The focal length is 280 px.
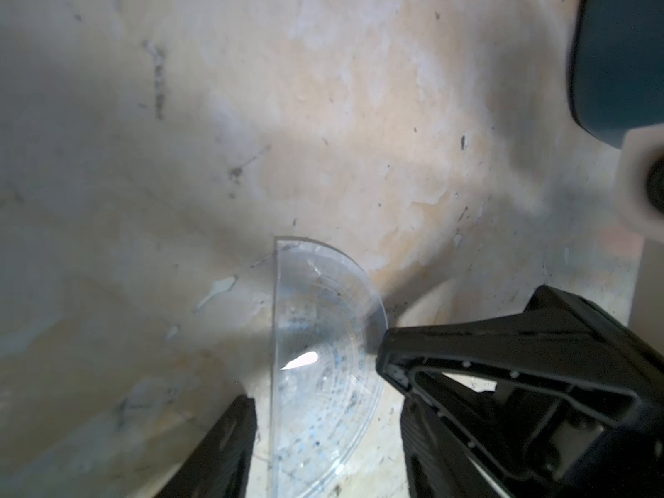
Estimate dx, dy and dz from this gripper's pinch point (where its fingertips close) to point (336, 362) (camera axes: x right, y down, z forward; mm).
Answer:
(1, -7, 21)

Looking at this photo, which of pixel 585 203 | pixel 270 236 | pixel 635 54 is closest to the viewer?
pixel 270 236

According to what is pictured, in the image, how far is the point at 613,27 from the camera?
16.6 centimetres

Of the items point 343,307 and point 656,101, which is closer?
point 343,307

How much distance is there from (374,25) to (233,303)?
0.106 metres

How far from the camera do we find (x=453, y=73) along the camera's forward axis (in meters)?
0.129

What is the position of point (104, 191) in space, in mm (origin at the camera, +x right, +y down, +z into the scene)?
(-57, -14, 69)

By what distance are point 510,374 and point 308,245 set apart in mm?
83

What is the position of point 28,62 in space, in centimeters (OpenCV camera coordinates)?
(-6.5, -3.8, 6.0)

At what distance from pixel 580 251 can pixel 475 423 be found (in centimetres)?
22.5

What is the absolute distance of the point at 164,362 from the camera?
0.268 feet

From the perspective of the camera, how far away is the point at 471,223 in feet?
0.505

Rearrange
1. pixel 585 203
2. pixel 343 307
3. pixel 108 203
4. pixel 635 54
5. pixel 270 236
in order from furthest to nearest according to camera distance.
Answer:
pixel 585 203, pixel 635 54, pixel 343 307, pixel 270 236, pixel 108 203

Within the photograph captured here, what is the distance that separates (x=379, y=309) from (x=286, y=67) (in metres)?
0.095

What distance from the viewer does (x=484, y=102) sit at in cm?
14.5

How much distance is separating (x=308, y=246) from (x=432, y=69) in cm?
9.2

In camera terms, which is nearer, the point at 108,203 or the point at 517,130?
the point at 108,203

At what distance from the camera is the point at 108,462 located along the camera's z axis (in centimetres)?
7.8

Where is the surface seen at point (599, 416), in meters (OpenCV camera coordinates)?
(0.081, 0.047, 0.083)

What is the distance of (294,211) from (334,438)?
0.094 meters

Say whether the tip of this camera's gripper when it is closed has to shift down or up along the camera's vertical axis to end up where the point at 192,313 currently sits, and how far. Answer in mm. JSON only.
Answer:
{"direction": "up", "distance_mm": 33}

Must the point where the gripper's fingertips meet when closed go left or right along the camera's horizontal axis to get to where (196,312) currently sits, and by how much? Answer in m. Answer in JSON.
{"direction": "left", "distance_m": 0.041}

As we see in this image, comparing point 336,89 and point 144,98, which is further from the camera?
point 336,89

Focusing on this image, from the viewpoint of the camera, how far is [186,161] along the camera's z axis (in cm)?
7.8

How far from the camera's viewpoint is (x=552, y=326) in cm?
10.7

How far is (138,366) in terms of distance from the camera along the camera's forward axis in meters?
0.078

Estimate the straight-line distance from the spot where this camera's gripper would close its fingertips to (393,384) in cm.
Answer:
3.2
